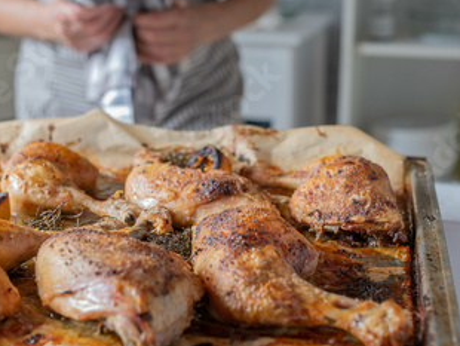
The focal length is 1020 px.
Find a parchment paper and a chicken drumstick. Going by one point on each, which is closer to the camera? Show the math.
Parchment paper: pixel (132, 137), depth ~ 78.4 cm
Chicken drumstick: pixel (276, 282), depth ~ 57.8 cm
Depths: 57.8 < 78.4
Closer to the camera: chicken drumstick
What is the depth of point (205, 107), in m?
0.979
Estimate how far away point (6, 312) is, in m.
0.579
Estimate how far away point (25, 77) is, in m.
1.005
